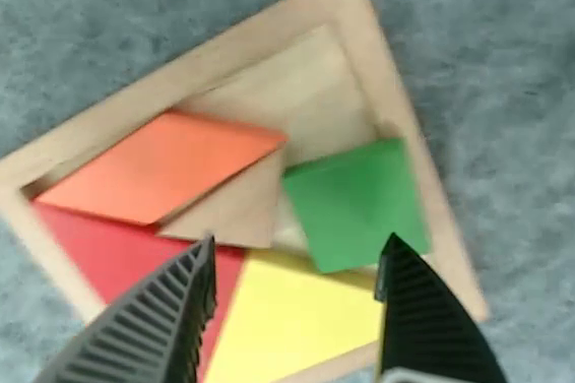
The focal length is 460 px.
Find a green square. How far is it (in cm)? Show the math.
Position in the image: (353, 197)
Endpoints: (302, 224), (415, 193)
Span in pixels = √((415 - 302)² + (224 - 193)²) = 117 px
Actual span ≈ 3.3 cm
Distance = focal length · actual span / span in pixels = 460 · 3.3 / 117 = 13.0 cm
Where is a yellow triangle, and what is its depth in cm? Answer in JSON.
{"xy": [296, 317], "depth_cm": 15.2}
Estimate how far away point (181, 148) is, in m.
0.12
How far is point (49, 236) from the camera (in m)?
0.14
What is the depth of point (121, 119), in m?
0.12
